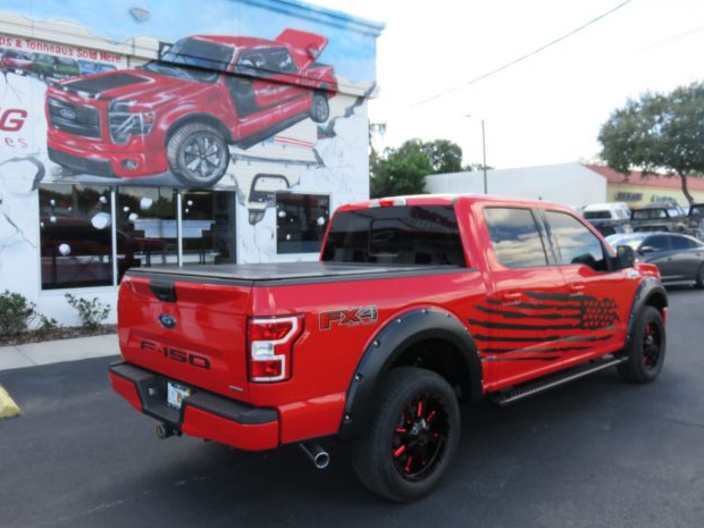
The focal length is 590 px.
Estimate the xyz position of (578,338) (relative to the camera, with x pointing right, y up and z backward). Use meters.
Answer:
(1.89, -0.63, -4.92)

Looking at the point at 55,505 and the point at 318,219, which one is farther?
the point at 318,219

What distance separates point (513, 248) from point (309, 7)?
912cm

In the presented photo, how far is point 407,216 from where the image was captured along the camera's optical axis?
15.1ft

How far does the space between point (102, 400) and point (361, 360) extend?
371 centimetres

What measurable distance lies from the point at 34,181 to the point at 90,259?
147cm

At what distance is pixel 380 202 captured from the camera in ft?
15.8

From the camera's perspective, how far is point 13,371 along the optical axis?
6992 mm

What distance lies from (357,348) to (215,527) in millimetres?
1284

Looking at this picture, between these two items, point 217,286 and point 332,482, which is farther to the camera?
point 332,482

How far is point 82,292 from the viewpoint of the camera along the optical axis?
9.72m

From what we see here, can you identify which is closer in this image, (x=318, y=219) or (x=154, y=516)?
(x=154, y=516)

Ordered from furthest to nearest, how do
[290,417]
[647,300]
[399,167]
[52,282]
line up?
[399,167] → [52,282] → [647,300] → [290,417]

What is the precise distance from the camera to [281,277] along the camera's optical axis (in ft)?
10.0

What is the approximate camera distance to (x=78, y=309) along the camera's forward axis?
9.45 meters

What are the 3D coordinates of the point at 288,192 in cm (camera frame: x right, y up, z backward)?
(-126, 144, -1198)

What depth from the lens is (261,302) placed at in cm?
292

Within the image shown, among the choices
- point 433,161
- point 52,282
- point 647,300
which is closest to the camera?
point 647,300

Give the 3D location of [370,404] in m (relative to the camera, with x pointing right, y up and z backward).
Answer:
(0.10, -0.77, -3.25)

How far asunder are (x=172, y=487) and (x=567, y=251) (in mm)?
3544

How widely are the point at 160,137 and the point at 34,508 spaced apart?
778 cm

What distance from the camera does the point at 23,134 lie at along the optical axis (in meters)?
9.12

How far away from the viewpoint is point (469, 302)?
392 centimetres
